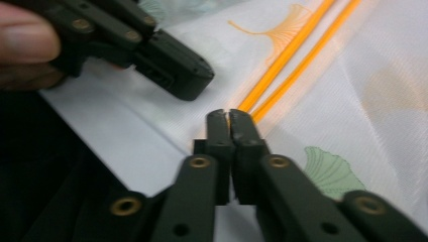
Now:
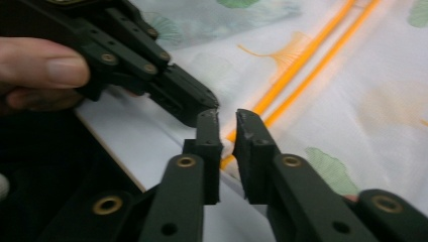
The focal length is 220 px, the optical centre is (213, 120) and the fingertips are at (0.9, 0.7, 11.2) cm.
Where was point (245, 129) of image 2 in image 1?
[235, 129]
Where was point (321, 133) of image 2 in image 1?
[321, 124]
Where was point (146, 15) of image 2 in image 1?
out of view
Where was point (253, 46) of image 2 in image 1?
[246, 23]
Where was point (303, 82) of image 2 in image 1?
[302, 62]
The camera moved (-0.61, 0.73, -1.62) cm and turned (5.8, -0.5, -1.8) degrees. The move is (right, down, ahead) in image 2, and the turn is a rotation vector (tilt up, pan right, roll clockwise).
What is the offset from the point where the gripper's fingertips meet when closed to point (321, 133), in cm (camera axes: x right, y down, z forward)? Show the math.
Same point in image 1: (321, 124)
Lens distortion: small
Without the rotation = (321, 124) rotated by (-5.8, 0.5, 1.8) degrees = (324, 150)
Disparity in y = 150 - 133 = 17 px
Pixels from centre = 150 - 120 = 30 px
Depth = (focal length · move down - pixels from centre · move ahead) / disparity = (220 · 0.73 - 30 · (-1.62)) / 17 = (160.6 - (-48.6)) / 17 = 209.2 / 17 = 12.3 cm
Right of the camera = (x - centre x) · depth / focal length = (321 - 213) · 12.3 / 220 = 6.0 cm
Down from the camera = (y - centre y) · depth / focal length = (133 - 120) · 12.3 / 220 = 0.7 cm
Offset = (right, down, depth) - fingertips = (6.0, 0.7, 12.3) - (0.9, 0.7, 11.2) = (5.1, 0.0, 1.1) cm
Between the fingers? no
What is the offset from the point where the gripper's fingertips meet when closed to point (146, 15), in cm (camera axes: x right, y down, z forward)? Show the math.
Same point in image 1: out of view, so can't triangulate
Depth by eye ≈ 21.2 cm
Right of the camera = (x - centre x) · depth / focal length = (146 - 213) · 21.2 / 220 = -6.5 cm
Down from the camera = (y - centre y) · depth / focal length = (15 - 120) · 21.2 / 220 = -10.1 cm
Offset = (right, down, depth) - fingertips = (-6.5, -10.1, 21.2) - (0.9, 0.7, 11.2) = (-7.4, -10.8, 10.0) cm
Between the fingers? no
